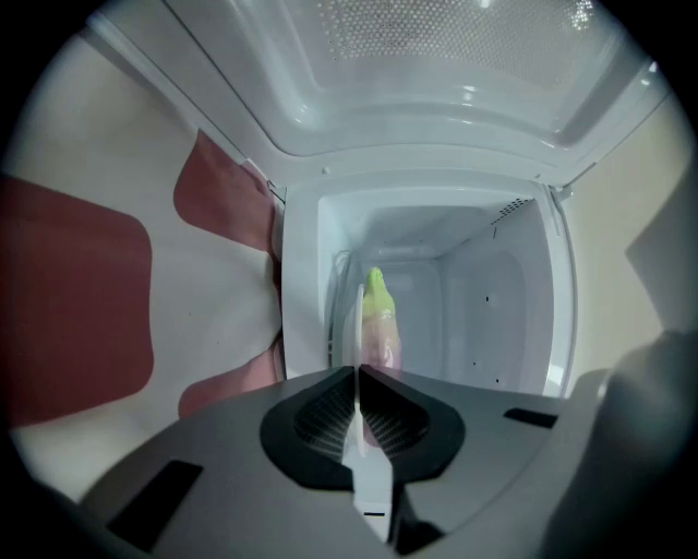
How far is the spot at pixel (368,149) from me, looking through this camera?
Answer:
about 7.4 centimetres
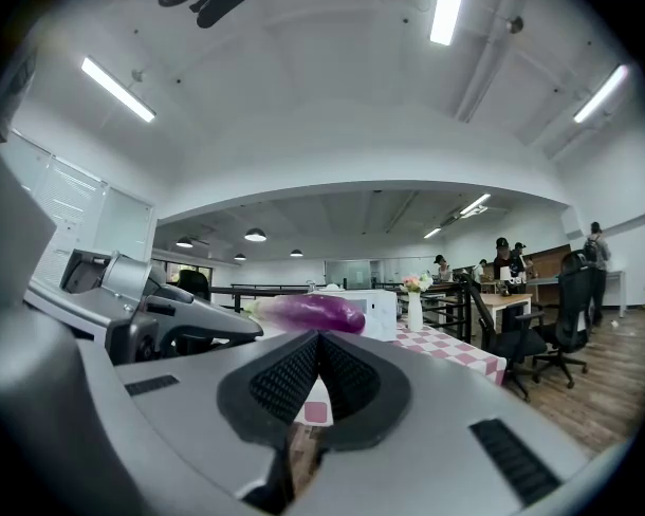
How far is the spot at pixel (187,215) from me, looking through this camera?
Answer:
about 214.1 centimetres
